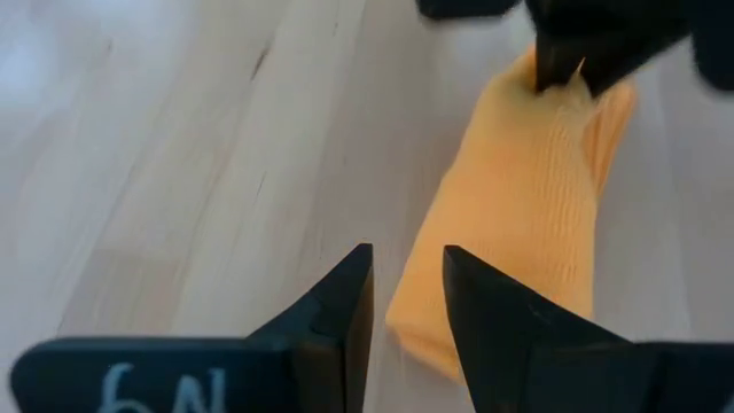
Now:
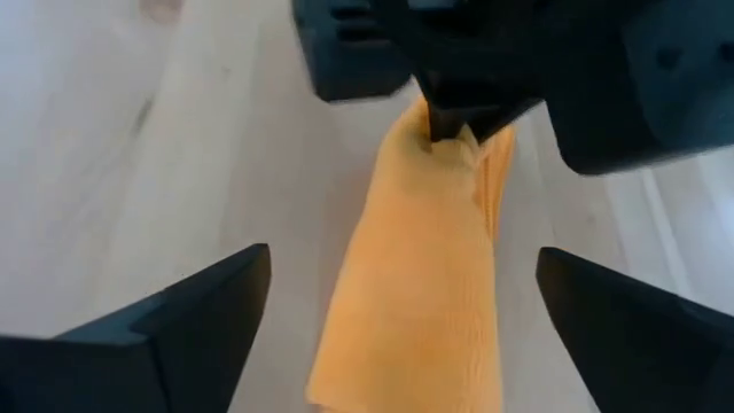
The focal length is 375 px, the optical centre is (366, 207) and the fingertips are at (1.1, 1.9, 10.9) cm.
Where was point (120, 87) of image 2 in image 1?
[242, 40]
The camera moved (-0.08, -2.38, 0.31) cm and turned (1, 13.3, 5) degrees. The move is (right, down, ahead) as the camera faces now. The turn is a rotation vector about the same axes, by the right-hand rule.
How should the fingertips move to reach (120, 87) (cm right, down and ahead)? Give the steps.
In image 1: (242, 40)
Lens distortion: small
Corrected for the turn = (242, 40) rotated by (-1, -13.3, -5) degrees = (121, 45)
Shift in y = 45 - 87 = -42 px
Pixels from centre = 45 - 207 = -162 px
Depth = (focal length × move down - pixels from centre × move ahead) / shift = (375 × (-2.38) - (-162) × 0.31) / (-42) = (-892.5 - (-50.22)) / (-42) = -842.28 / (-42) = 20.1 cm
Right of the camera ≈ -13.4 cm
Down from the camera ≈ -6.5 cm
From the fingertips = (right, down, depth) - fingertips = (-13.4, -6.5, 20.1) - (1.1, 1.9, 10.9) = (-14.5, -8.4, 9.2) cm
Between the fingers? no
